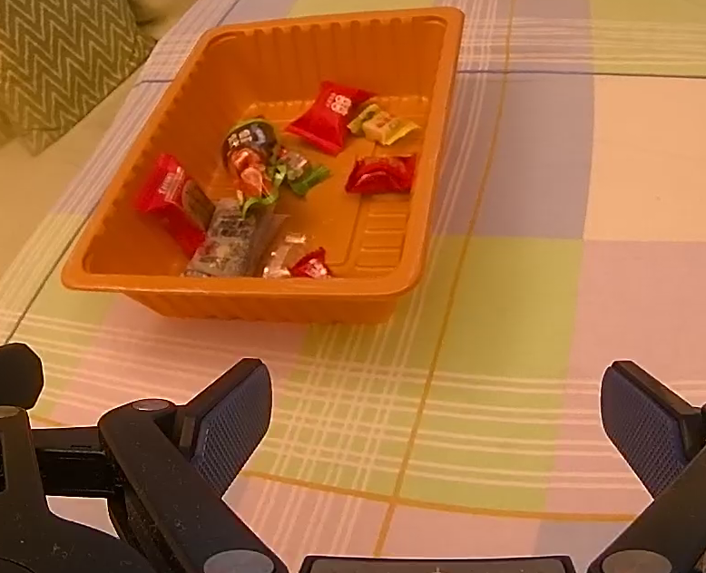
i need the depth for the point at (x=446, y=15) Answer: 46.9 centimetres
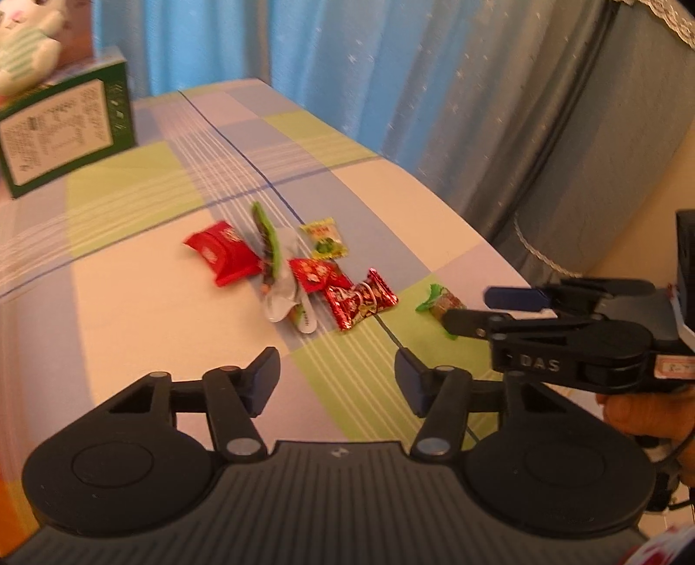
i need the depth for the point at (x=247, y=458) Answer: 5.7 centimetres
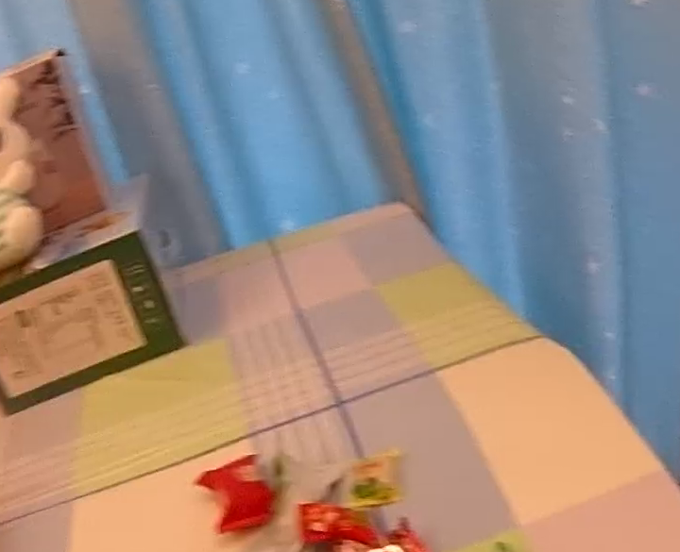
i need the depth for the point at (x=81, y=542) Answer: 45.4 centimetres
